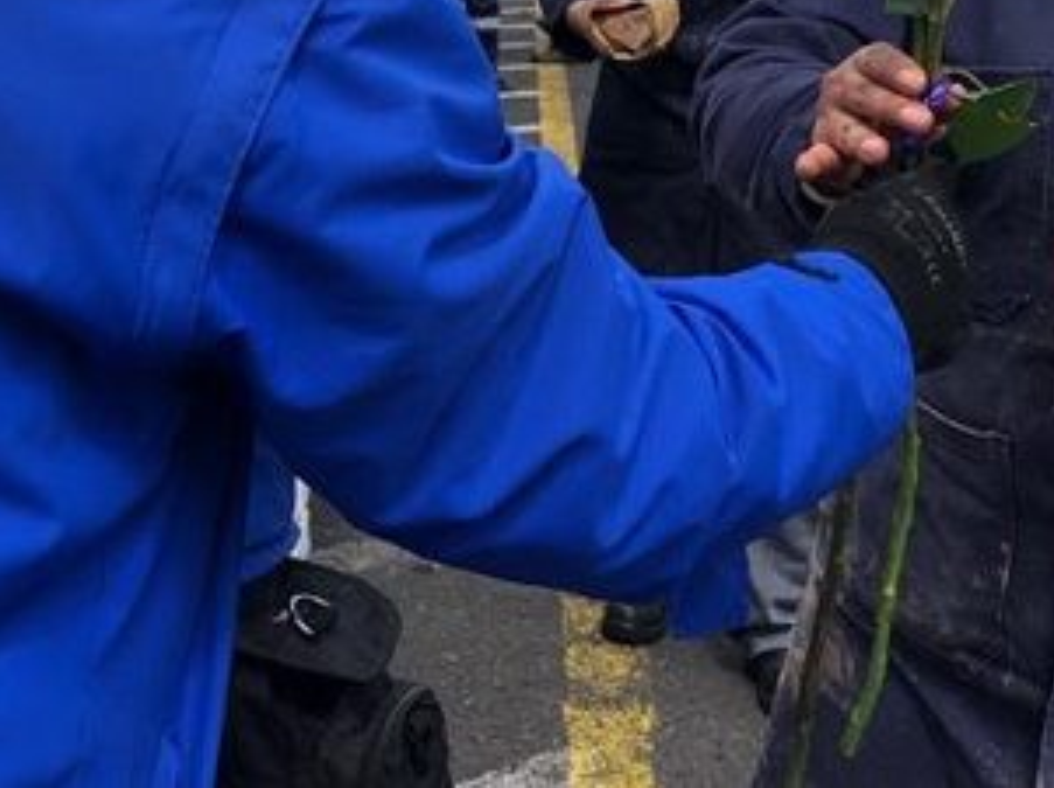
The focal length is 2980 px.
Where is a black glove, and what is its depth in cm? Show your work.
Location: (908, 253)
Edge pixels: (880, 180), (950, 355)
Size in the image = sqrt((950 - 880)^2 + (355 - 180)^2) = 188 px
Actual size: about 10.6 cm
Distance from the camera = focal length * actual size / size in the image = 2980 * 10.6 / 188 = 168.0 cm
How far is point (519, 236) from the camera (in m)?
1.329
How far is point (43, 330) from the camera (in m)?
1.298
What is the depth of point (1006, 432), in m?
1.885
